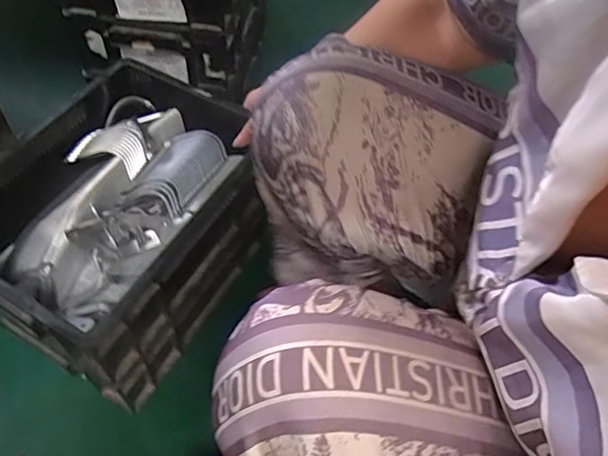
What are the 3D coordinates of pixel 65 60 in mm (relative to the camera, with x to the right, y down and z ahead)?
(-542, -381, 1154)

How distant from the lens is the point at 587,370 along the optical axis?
0.703ft

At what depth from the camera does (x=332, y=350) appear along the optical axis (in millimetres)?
254

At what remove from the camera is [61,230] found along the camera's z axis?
581mm

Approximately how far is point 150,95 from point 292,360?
0.518m

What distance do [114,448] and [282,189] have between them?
0.426 m

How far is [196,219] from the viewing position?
54.4cm

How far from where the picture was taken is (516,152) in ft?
0.986

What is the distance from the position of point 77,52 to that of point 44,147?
27.49 inches

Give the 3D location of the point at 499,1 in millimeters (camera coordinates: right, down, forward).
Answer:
(114, -133, 310)

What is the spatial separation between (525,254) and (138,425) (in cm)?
52.5

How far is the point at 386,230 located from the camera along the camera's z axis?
36.9cm

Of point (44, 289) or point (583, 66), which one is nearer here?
point (583, 66)

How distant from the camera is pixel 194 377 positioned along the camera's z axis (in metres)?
0.669

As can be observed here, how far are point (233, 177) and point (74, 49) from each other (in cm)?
85.3

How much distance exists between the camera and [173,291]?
0.602 meters

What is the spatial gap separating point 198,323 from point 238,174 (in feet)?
0.748

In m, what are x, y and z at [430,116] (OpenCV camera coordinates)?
(0.080, -0.071, 0.336)

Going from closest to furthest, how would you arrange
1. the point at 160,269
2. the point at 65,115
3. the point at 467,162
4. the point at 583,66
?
the point at 583,66 < the point at 467,162 < the point at 160,269 < the point at 65,115

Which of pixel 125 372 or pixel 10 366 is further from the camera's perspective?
pixel 10 366

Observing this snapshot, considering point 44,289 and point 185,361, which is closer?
point 44,289

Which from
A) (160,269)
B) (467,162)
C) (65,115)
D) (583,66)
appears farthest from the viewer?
(65,115)

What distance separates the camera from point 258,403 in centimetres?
25.6
